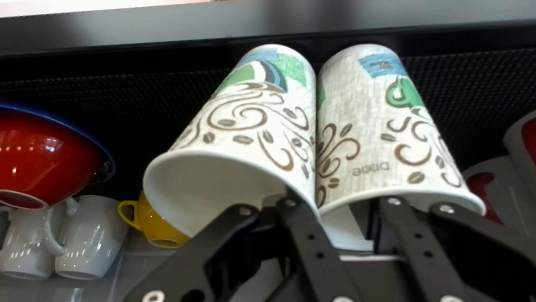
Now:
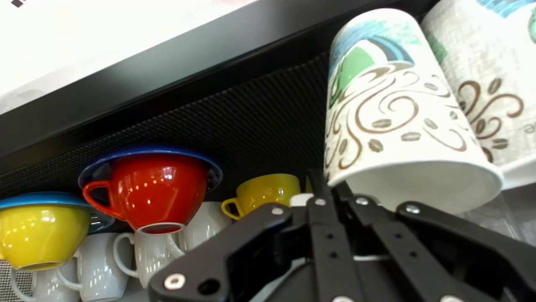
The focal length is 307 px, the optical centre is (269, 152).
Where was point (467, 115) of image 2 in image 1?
[321, 154]
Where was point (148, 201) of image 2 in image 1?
[15, 167]
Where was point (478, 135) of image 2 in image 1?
[322, 173]
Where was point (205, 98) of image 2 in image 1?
[105, 76]
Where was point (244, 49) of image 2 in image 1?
[151, 39]
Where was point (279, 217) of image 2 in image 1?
on the gripper
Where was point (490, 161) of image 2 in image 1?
[322, 198]
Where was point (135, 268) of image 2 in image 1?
[1, 252]
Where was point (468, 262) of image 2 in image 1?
on the gripper
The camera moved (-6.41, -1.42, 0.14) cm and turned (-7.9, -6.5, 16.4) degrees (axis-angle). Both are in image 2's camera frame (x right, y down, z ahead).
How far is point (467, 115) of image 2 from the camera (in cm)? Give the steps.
Match in image 1: (321, 154)
Lens distortion: small
With the camera's turn undone = (321, 154) rotated by (7.9, 6.5, -16.4) degrees = (350, 91)
Disparity in x = 350 - 467 = -117 px
Pixels from centre = 350 - 269 = 81 px
Depth = (focal length · move right - pixels from centre · move ahead) / disparity = (307 · (-6.41) - 81 · 0.14) / (-117) = (-1967.87 - 11.34) / (-117) = -1979.21 / (-117) = 16.9 cm
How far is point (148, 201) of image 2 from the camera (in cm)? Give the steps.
Match in image 1: (15, 167)
Lens distortion: small
With the camera's turn undone = (15, 167) rotated by (7.9, 6.5, -16.4) degrees = (78, 186)
Disparity in x = 78 - 148 = -70 px
Pixels from centre = 78 - 269 = -191 px
Depth = (focal length · move right - pixels from centre · move ahead) / disparity = (307 · (-6.41) - (-191) · 0.14) / (-70) = (-1967.87 - (-26.74)) / (-70) = -1941.13 / (-70) = 27.7 cm
